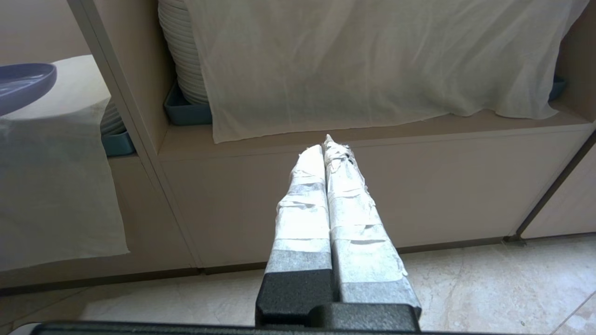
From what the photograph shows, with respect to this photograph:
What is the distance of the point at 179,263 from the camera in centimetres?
69.3

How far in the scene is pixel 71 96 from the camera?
0.495m

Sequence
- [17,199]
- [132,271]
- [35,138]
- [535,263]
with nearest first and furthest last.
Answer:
[35,138]
[17,199]
[132,271]
[535,263]

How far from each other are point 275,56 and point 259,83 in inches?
2.09

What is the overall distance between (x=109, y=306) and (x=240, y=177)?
502 mm

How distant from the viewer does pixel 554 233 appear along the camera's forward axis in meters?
0.773

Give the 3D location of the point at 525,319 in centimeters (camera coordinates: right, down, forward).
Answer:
(51.3, 33.7, 66.6)

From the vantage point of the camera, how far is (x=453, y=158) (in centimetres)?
56.9

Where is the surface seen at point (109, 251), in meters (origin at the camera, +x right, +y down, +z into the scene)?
(-0.377, 0.163, 0.589)

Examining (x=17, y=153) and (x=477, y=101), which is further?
(x=477, y=101)

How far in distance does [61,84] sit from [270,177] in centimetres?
41.3

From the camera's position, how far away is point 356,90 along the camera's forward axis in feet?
1.747

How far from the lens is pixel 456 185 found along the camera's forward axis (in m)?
0.619

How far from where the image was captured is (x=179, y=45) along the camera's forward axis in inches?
19.15

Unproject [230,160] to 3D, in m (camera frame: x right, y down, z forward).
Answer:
(-0.119, -0.016, 0.516)

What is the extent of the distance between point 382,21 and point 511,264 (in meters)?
0.689

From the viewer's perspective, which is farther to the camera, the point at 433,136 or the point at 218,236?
the point at 218,236

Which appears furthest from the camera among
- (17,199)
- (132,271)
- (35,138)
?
(132,271)

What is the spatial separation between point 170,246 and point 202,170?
9.35 inches

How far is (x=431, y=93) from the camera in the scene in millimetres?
545

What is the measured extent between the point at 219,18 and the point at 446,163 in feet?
1.566

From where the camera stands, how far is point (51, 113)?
0.456 metres

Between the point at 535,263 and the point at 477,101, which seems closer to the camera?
the point at 477,101
